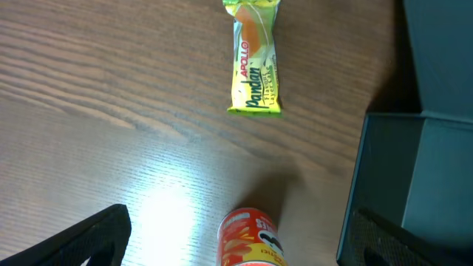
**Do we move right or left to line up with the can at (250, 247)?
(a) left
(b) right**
b

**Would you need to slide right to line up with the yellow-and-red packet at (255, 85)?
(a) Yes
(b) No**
a

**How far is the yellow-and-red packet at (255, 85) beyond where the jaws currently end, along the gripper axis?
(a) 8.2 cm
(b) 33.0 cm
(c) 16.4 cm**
c

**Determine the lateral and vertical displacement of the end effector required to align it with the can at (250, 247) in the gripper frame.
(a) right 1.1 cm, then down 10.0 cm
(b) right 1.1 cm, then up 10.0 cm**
a

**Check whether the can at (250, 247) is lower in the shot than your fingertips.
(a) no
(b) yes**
b

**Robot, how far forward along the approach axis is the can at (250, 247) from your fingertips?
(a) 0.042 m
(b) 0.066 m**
b

